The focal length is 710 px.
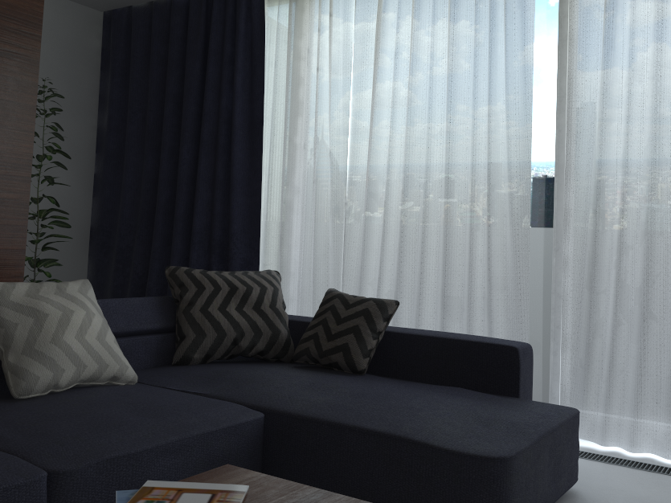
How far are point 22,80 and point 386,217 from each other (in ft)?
6.74

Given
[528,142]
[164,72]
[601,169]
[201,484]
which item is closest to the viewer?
[201,484]

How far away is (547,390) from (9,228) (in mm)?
2847

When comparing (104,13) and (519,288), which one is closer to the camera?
(519,288)

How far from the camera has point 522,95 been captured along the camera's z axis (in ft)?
11.6

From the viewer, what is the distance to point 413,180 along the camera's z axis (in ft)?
12.8

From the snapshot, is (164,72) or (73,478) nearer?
(73,478)

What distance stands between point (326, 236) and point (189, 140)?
123cm

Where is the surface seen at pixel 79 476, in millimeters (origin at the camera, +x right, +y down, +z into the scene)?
(-648, 569, 1872)

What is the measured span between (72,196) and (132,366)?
2.48 meters

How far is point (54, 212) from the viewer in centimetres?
506

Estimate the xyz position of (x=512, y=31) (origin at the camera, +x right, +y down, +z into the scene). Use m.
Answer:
(0.92, -1.14, 3.59)

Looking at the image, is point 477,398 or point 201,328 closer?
point 477,398

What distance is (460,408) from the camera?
8.36 feet

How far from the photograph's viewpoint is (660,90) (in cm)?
310

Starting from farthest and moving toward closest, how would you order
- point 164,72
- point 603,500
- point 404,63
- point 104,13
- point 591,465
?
point 104,13 > point 164,72 > point 404,63 > point 591,465 > point 603,500

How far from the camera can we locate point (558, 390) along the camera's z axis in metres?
3.51

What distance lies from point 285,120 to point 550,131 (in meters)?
1.62

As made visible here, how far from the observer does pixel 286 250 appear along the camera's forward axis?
14.3ft

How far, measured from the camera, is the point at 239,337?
10.8ft

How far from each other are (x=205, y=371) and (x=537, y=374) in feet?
5.49

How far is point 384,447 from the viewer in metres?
2.26

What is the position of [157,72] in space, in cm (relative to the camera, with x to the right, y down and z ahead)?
(-125, -126, 495)
